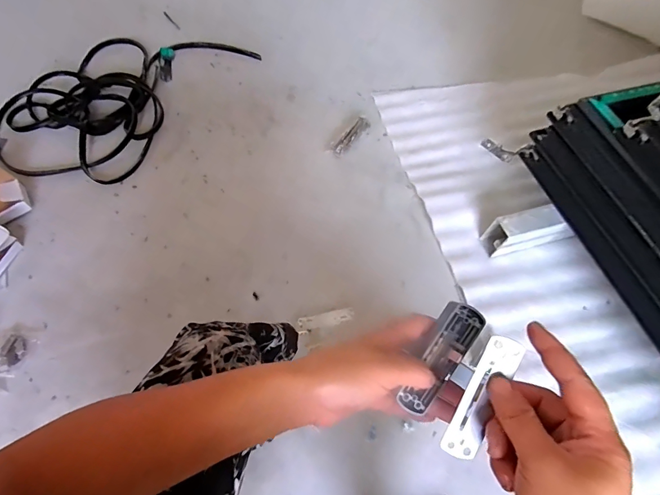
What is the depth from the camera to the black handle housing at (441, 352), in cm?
32.5
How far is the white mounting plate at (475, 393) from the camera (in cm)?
28.6
